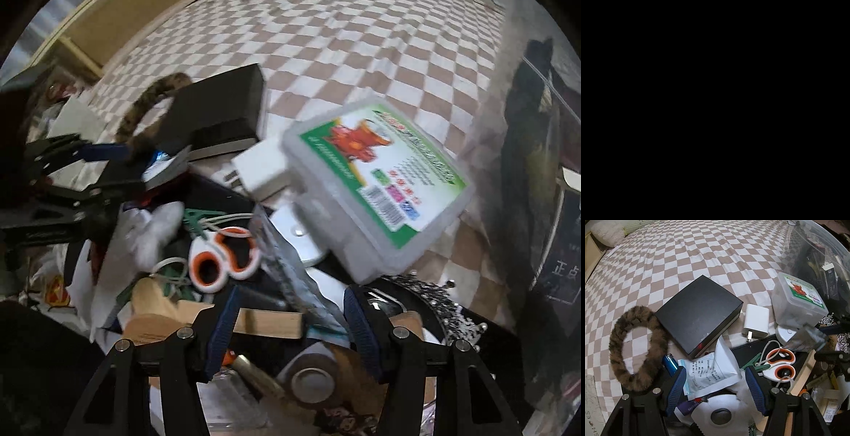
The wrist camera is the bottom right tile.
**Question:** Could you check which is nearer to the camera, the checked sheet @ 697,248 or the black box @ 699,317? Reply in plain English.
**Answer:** Between the black box @ 699,317 and the checked sheet @ 697,248, the nearer to the camera turns out to be the black box.

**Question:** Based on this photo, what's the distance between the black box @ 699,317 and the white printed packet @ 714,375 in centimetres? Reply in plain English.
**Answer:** The direct distance between the black box @ 699,317 and the white printed packet @ 714,375 works out to 8.3 cm.

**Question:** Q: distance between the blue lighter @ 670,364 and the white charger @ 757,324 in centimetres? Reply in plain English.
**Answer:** The blue lighter @ 670,364 and the white charger @ 757,324 sit about 15.8 cm from each other.

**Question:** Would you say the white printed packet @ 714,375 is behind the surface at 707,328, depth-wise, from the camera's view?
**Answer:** Nope.

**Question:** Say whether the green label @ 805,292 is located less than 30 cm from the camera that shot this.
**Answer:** Yep.

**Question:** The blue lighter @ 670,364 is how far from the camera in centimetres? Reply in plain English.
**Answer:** Looking through the camera, the blue lighter @ 670,364 is about 17.0 cm away.

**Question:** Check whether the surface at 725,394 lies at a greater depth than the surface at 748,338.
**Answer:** Nope.

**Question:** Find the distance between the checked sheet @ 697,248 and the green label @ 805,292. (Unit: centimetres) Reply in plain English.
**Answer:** Straight-line distance, the checked sheet @ 697,248 to the green label @ 805,292: 33.3 cm.

